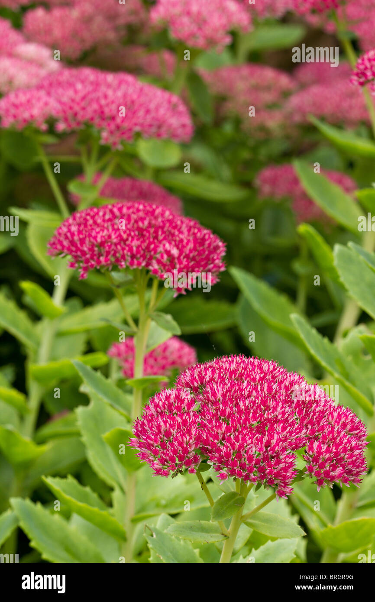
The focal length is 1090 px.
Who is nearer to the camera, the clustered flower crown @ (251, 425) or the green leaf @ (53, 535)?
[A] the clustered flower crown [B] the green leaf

A

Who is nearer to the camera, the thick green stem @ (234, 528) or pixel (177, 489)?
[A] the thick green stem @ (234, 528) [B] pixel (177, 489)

A

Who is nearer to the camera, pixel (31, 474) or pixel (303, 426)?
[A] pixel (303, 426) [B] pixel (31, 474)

A

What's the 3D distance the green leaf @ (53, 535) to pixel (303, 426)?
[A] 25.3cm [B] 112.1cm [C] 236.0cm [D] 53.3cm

A

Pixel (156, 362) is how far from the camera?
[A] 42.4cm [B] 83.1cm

B

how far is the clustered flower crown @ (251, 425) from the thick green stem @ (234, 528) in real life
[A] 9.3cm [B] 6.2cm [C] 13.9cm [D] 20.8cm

B

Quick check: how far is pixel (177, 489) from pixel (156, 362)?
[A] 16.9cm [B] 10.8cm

B

